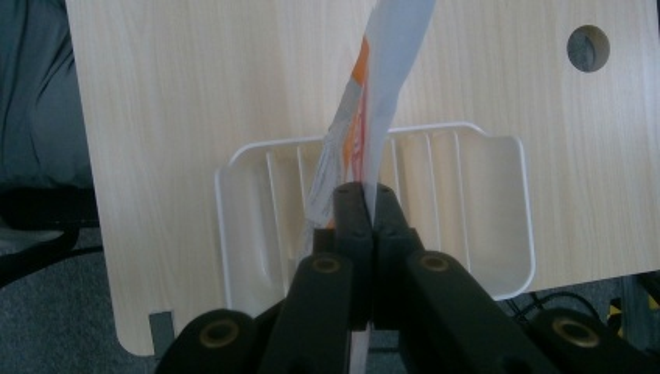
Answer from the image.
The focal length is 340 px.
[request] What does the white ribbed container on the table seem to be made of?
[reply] Plastic
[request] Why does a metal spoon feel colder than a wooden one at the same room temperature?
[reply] Metal conducts heat away from your hand faster than wood does.
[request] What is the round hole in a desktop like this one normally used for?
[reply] It is normally used to pass cables through the desk.
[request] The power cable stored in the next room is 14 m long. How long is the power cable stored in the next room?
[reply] 14 m
[request] Give me the depth of the white ribbed bin at (x=489, y=226). Round it.
[reply] 0.30 m
[request] Camera-to-point (x=514, y=198) range? Round it.
[reply] 0.26 m
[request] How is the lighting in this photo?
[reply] The lighting is rather dim and flat, with the floor area at the edges looking darker than the tabletop.
[request] What's the camera depth reading for point (x=100, y=257)? Round it.
[reply] 0.88 m
